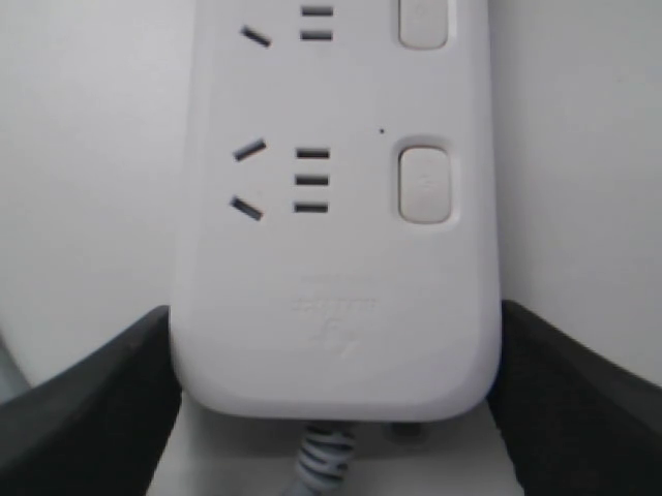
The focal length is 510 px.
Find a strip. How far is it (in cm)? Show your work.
Pixel: (331, 258)
Edge pixels: (199, 211), (495, 211)
Span in pixels = 495 - 199 = 296 px
Real span ≈ 6.5 cm
Distance from the camera = focal length × real span / span in pixels = 510 × 6.5 / 296 = 11.2 cm
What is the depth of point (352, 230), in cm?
10.8
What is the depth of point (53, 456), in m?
0.060
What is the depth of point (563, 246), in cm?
13.8
